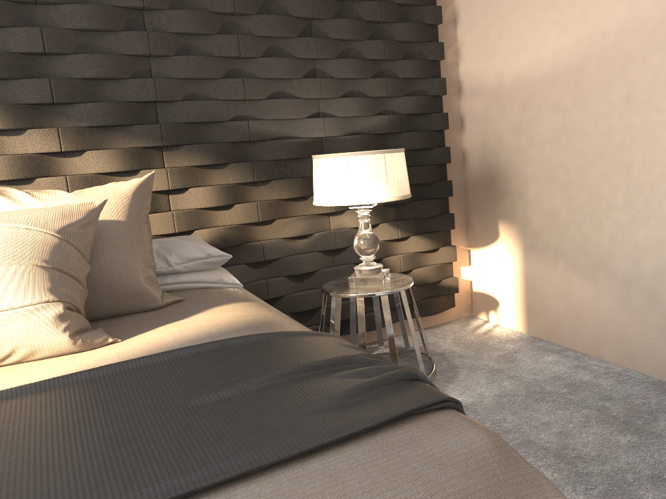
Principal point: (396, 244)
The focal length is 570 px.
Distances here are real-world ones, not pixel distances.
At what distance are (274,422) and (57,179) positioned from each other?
188 centimetres

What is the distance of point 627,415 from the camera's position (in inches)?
88.6

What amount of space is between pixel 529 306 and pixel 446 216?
2.35 feet

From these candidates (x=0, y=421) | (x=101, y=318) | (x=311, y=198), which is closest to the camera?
(x=0, y=421)

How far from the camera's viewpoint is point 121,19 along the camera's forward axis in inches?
97.0

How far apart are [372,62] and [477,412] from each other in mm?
1901

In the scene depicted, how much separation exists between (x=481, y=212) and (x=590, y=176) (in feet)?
2.86

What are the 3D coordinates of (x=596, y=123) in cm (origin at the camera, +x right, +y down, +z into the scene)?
(93, -56, 266)

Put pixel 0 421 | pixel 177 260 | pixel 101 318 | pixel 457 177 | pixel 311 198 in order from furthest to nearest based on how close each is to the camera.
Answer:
pixel 457 177
pixel 311 198
pixel 177 260
pixel 101 318
pixel 0 421

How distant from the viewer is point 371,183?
2482 millimetres

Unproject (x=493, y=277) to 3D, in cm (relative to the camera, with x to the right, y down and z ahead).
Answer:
(60, 21, 348)

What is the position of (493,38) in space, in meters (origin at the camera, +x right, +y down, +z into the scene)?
(0.54, -1.14, 3.17)

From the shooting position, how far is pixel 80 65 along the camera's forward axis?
7.86ft

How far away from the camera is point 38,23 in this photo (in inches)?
91.8

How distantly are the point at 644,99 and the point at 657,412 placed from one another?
1.29 meters

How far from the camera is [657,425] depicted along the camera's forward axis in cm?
215

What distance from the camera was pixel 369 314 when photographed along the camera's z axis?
3232mm

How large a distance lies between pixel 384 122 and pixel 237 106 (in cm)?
80

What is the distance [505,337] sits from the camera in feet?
10.7

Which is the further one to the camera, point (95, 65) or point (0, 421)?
point (95, 65)

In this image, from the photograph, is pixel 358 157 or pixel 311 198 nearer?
pixel 358 157

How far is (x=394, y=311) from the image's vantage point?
335 cm

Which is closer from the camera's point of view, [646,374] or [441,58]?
[646,374]
